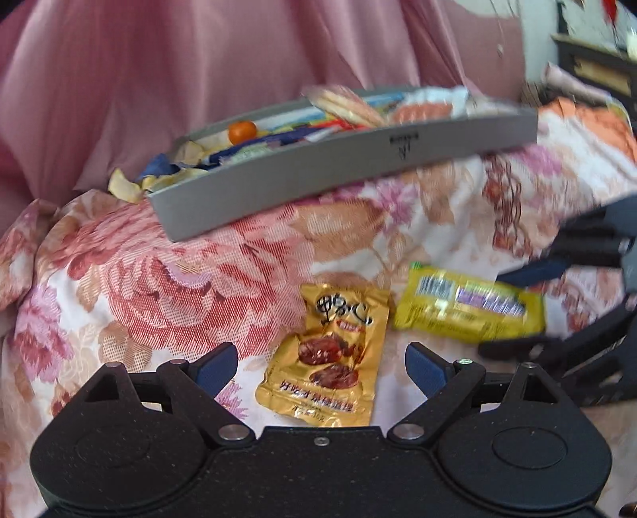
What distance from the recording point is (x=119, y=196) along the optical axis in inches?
5.71

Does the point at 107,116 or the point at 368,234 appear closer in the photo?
the point at 368,234

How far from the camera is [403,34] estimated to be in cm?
33.8

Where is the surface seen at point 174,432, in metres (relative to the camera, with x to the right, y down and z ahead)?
(-0.032, 0.035, 0.053)

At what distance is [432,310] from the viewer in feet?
0.618

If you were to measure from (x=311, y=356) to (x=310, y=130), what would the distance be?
17.8 cm

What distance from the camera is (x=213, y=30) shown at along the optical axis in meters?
0.285

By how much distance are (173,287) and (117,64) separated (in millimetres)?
453

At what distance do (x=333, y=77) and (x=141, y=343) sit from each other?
48.2cm

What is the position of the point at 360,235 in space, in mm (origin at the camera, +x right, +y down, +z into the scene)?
(26, -27, 201)

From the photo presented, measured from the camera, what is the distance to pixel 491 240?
0.229 meters

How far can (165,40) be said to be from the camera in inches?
11.94

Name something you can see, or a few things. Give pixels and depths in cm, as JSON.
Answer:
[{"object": "gold snack pouch", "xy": [325, 354], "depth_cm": 16.6}, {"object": "grey tray", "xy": [358, 166], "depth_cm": 18.4}, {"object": "pink curtain", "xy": [239, 60], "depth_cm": 33.5}, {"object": "floral bedspread", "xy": [180, 279], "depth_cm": 17.8}]

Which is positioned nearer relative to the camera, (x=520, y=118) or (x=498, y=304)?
(x=498, y=304)

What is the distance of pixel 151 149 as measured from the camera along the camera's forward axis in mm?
360

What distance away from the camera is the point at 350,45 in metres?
0.335

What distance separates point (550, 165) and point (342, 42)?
1.063ft
